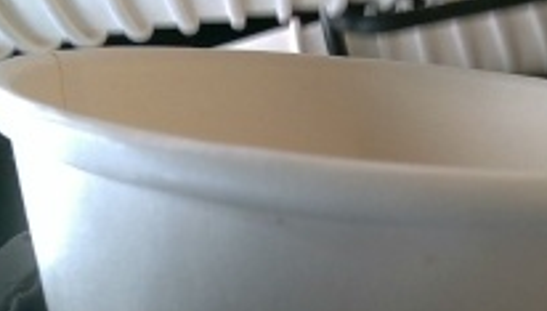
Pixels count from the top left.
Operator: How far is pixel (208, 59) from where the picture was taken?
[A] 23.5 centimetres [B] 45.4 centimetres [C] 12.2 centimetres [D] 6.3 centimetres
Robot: [C]
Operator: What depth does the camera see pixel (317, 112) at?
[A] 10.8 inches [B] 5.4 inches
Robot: [B]
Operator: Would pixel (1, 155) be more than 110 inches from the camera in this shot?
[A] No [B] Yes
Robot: [A]
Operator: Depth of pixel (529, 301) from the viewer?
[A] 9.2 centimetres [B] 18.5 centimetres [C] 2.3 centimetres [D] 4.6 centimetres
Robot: [D]
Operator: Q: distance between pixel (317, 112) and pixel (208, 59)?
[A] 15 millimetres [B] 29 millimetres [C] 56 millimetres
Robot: [B]
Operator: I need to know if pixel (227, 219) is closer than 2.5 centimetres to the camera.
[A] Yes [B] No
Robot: [B]
